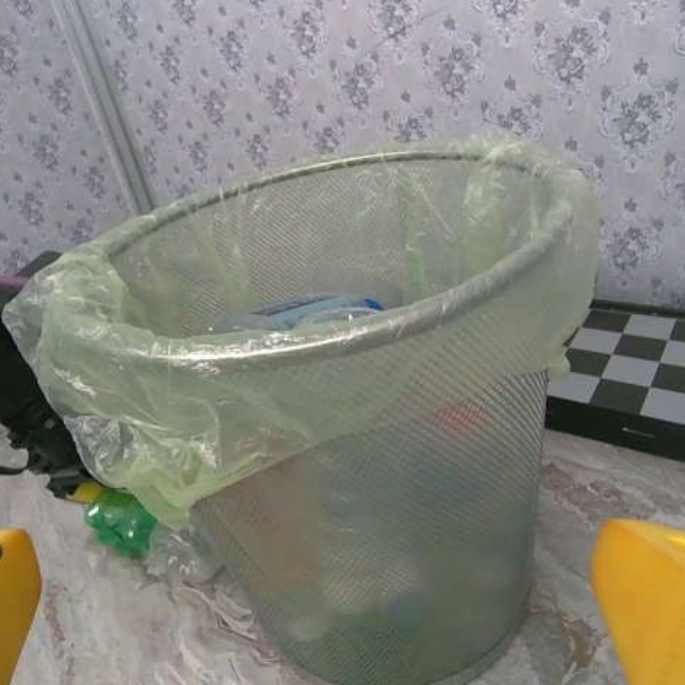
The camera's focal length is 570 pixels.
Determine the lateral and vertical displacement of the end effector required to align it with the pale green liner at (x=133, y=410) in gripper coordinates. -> Move 7.3 cm left and 5.5 cm down.
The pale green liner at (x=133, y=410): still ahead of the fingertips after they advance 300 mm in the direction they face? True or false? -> false
